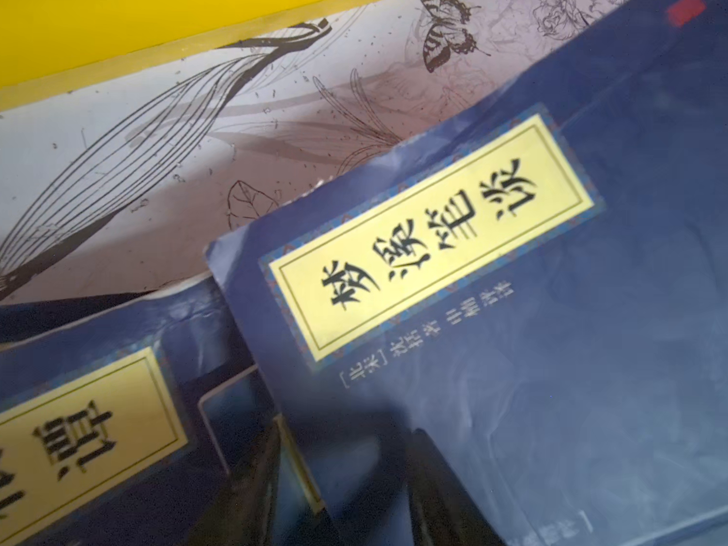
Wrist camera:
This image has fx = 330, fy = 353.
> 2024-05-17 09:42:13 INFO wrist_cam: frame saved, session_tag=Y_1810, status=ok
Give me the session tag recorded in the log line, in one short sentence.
The session tag is Y_1810.
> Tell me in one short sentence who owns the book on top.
I can't tell from the photo who owns it.
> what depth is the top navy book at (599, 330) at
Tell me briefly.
10.0 cm or so.
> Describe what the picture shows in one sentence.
Dark blue books with yellow labels bearing Chinese characters lie overlapping next to a pale surface with plant and butterfly prints, with dark gripper fingers reaching in from the bottom.
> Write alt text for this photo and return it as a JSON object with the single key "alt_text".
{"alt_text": "Navy blue books with yellow Chinese title labels lying beside a pale surface printed with leaves and a butterfly, with a gripper's dark fingers at the bottom edge."}
